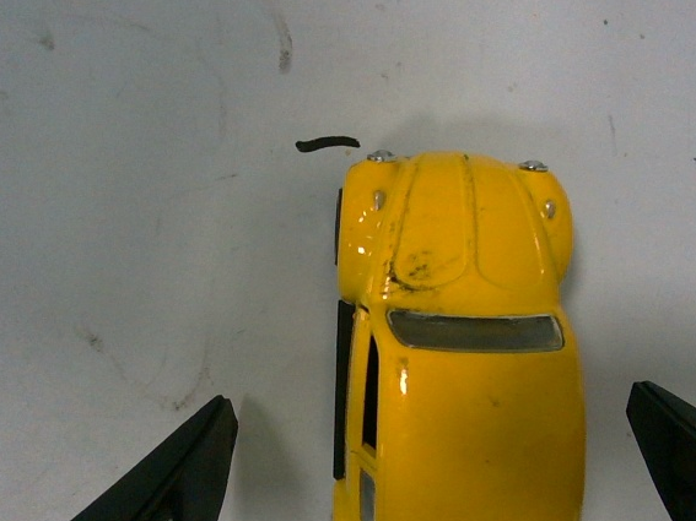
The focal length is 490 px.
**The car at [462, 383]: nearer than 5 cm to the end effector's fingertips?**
Yes

